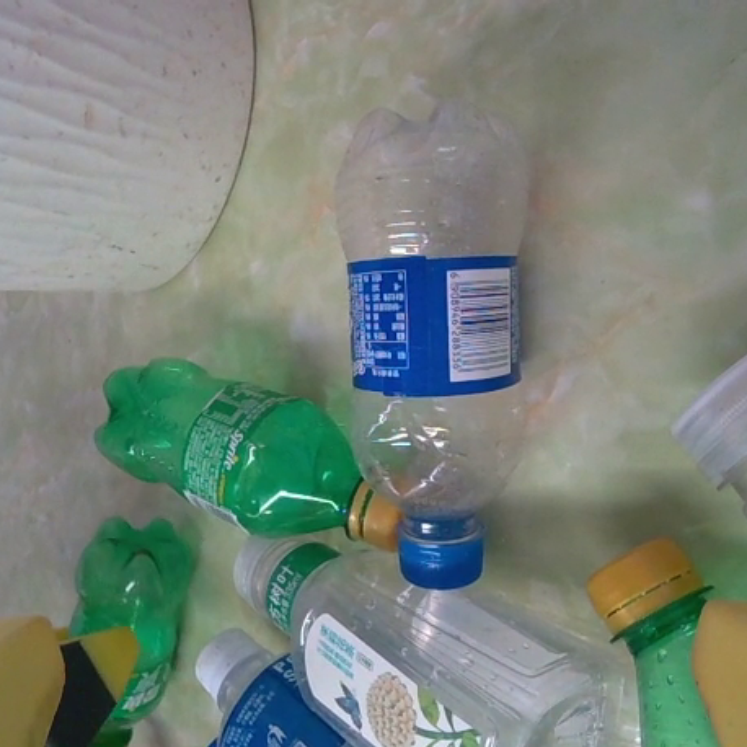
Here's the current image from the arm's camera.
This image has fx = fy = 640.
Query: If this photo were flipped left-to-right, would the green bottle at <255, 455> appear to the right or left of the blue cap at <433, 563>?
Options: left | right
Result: right
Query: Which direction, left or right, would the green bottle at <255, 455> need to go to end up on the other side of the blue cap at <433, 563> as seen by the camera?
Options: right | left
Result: right
